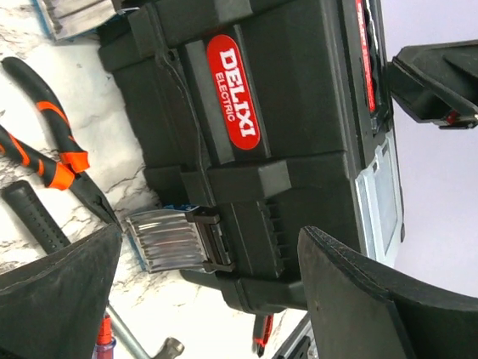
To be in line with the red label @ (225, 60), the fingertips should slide 0.007 meters to the right.
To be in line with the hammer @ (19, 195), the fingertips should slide 0.140 meters to the left.
